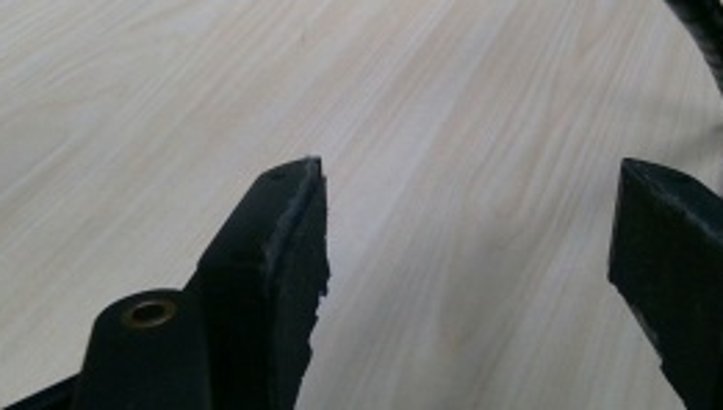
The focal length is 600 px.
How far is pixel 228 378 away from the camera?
7.7 cm

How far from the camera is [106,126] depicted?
9.27 inches

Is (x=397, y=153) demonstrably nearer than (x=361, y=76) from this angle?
Yes

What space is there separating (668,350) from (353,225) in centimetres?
12.8

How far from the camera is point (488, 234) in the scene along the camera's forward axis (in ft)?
0.648

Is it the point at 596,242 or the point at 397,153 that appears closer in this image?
the point at 596,242

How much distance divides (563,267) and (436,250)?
41 millimetres

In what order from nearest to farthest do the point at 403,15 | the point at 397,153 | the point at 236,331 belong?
1. the point at 236,331
2. the point at 397,153
3. the point at 403,15

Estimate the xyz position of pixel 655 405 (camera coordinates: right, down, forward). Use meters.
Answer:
(0.079, 0.054, 0.158)

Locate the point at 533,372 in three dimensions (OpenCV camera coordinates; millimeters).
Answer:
(48, 47, 167)

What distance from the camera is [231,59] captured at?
10.20 inches

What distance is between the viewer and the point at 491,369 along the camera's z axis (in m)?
0.168

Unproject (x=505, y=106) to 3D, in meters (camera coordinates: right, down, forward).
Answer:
(0.058, -0.040, 0.237)

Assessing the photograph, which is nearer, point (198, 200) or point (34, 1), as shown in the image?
point (198, 200)

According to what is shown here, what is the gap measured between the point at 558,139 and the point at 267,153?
110mm

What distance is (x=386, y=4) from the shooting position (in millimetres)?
284

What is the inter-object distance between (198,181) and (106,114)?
54 mm

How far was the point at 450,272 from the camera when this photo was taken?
0.189 meters

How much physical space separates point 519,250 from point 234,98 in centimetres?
12.8

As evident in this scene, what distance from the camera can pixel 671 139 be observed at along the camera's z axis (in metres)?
0.222

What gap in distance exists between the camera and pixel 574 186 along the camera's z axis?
8.23 inches

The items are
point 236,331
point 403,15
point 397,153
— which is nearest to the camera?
point 236,331

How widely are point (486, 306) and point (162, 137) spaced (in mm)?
135
